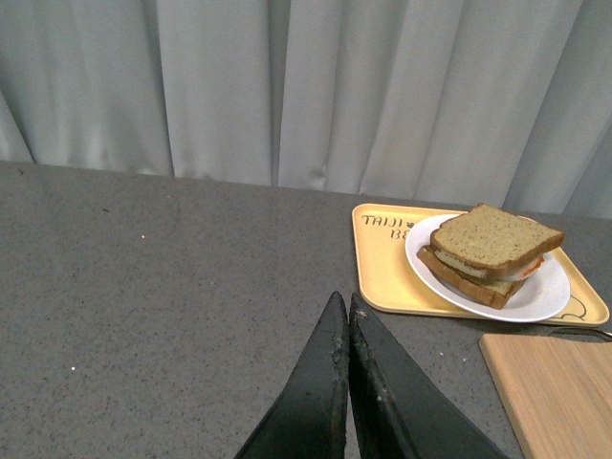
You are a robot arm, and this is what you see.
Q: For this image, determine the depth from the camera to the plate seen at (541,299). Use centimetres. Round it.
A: Depth: 46 centimetres.
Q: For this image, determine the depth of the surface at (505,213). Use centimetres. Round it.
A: Depth: 52 centimetres.
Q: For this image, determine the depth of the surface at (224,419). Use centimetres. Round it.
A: Depth: 33 centimetres.
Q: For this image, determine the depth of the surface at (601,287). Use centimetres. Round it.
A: Depth: 53 centimetres.
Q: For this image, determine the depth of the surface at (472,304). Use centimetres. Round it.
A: Depth: 44 centimetres.
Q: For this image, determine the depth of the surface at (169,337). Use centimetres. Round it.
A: Depth: 40 centimetres.
